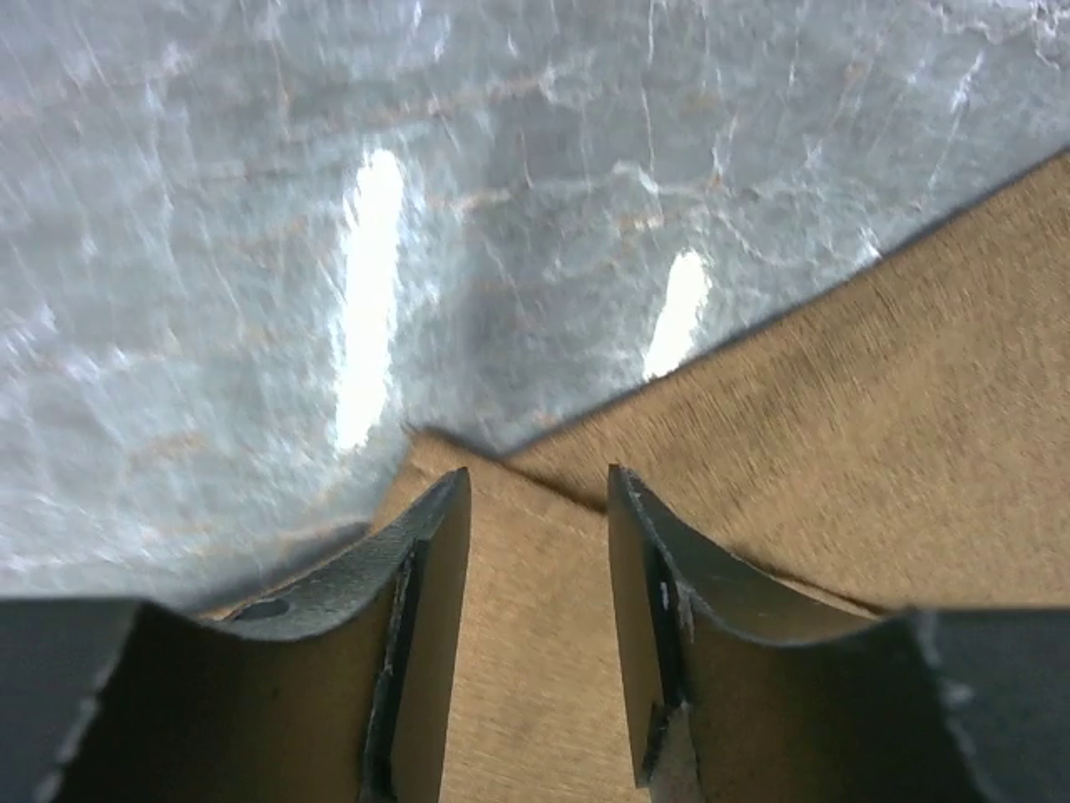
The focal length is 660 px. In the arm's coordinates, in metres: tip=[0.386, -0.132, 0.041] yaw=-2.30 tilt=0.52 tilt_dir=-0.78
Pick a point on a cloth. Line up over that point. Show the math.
Cloth: at (871, 447)
Where the gripper would land: (534, 434)
Gap right in the picture ≈ 0.094 m
Gap up in the picture ≈ -0.006 m
Picture right, in the arm's axes = (cos(yaw), sin(yaw)) = (cos(-2.30), sin(-2.30)) = (-0.666, -0.746)
Picture up, in the arm's axes = (-sin(yaw), cos(yaw)) = (0.746, -0.666)
Move = gap right · picture right + gap up · picture up = 0.094 · (-0.666, -0.746) + (-0.006) · (0.746, -0.666) = (-0.067, -0.066) m
New position = tip + move = (0.386, -0.132) + (-0.067, -0.066) = (0.319, -0.198) m
Distance to move = √((-0.067)² + (-0.066)²) = 0.094 m
Lined up to begin with (within 0.02 m)? 0.094 ≥ 0.02, so no
